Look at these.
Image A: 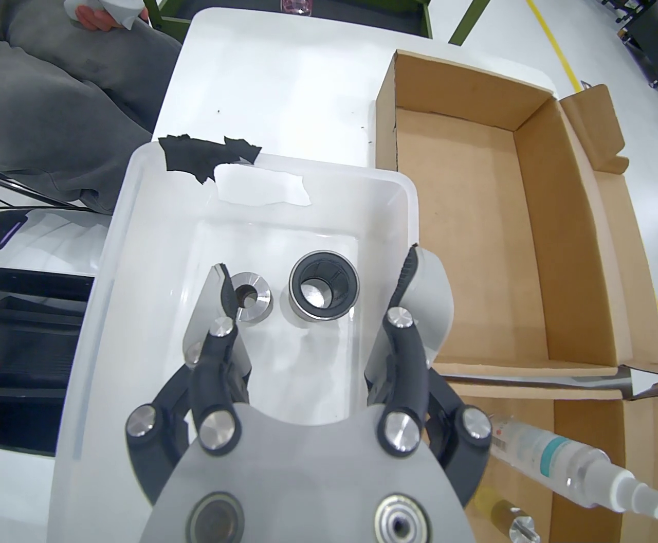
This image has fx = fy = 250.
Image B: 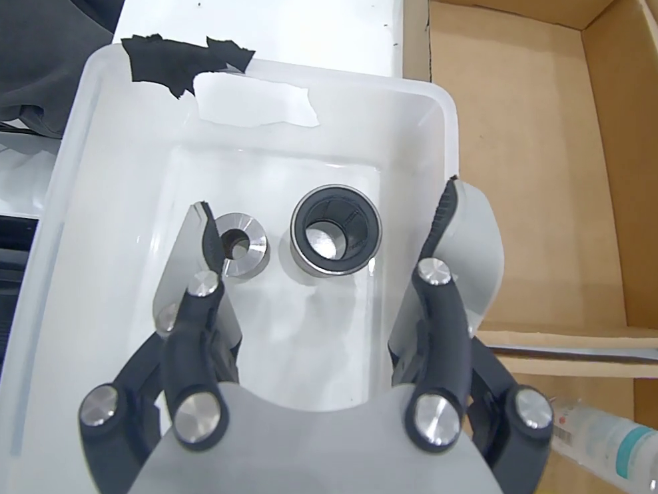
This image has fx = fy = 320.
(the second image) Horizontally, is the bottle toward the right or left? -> Right
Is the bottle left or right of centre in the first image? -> Right
